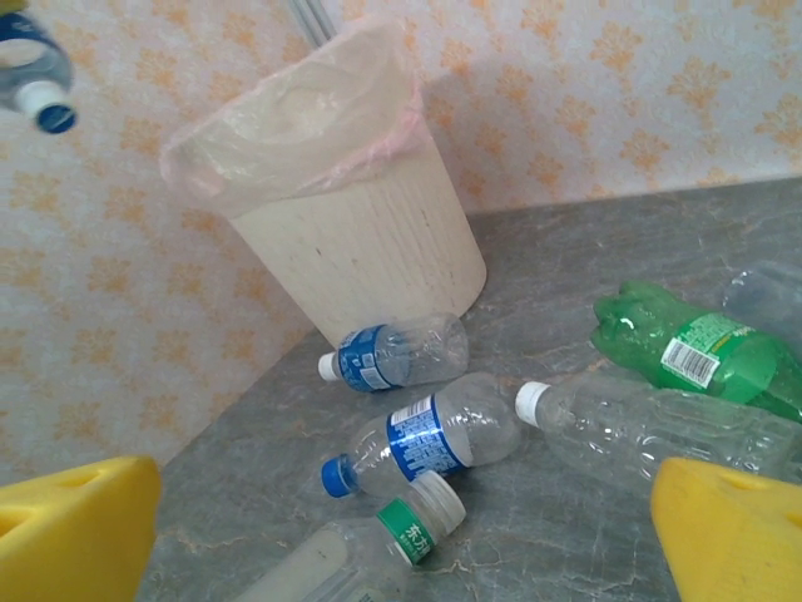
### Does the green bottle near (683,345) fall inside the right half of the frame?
Yes

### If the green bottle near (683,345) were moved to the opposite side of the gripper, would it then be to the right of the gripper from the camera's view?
No

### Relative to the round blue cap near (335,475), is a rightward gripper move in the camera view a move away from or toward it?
Away from

